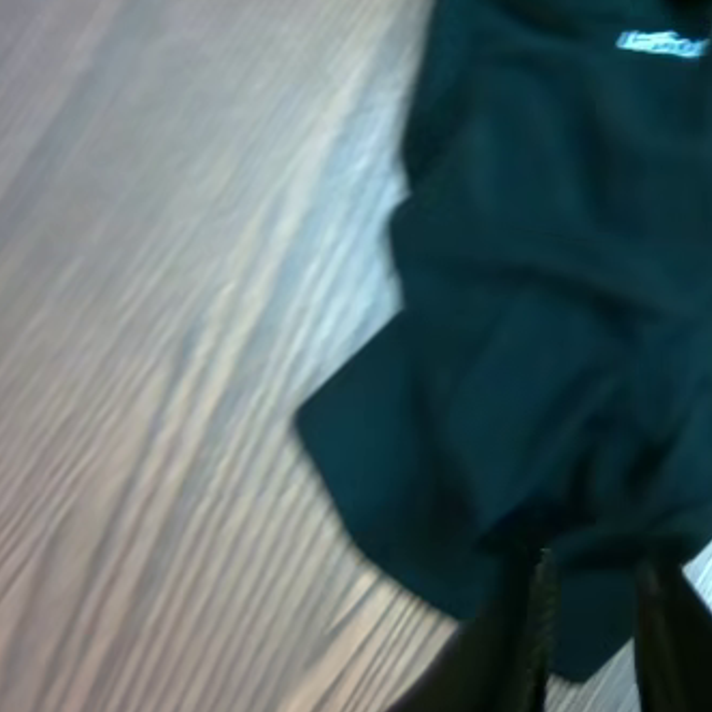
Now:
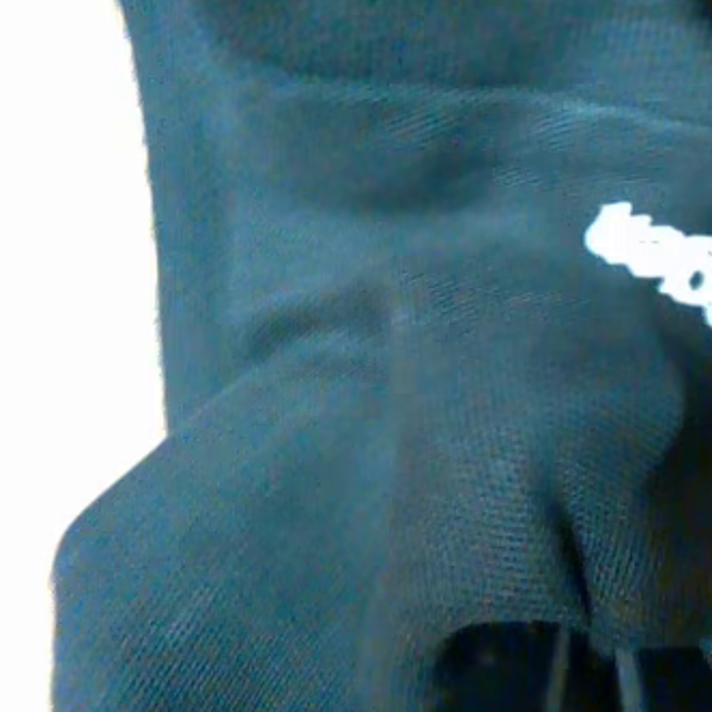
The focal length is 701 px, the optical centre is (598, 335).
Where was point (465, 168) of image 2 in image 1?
[532, 26]
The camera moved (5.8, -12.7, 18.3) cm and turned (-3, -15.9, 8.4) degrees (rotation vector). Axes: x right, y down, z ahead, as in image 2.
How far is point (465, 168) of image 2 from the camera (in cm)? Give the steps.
Match in image 1: (532, 26)
Lens distortion: small
Without the rotation = (532, 26) rotated by (3, 15.9, -8.4) degrees = (679, -21)
Parallax in x = 679 − 465 = 214 px
Pixels from centre = 679 − 598 = 81 px
Depth = (focal length × move right − pixels from centre × move ahead) / parallax = (701 × 5.8 − 81 × 18.3) / 214 = (4065.8 − 1482.3) / 214 = 2583.5 / 214 = 12.1 cm
